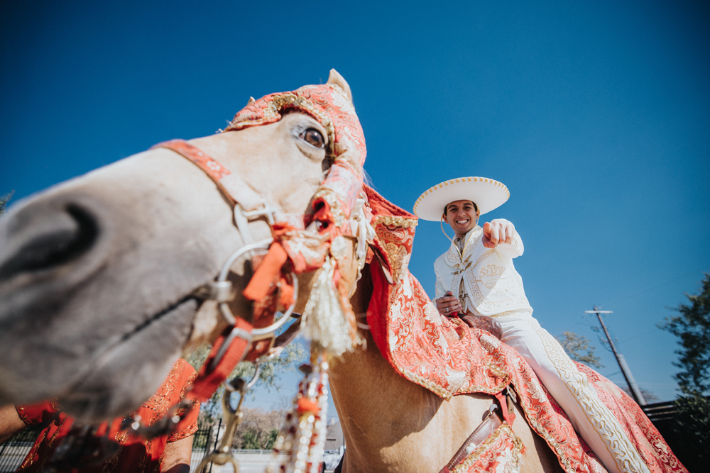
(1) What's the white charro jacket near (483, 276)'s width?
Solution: 48 centimeters
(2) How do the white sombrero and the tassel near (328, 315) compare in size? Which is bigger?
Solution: the white sombrero
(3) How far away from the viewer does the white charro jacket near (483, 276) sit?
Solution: 163 centimeters
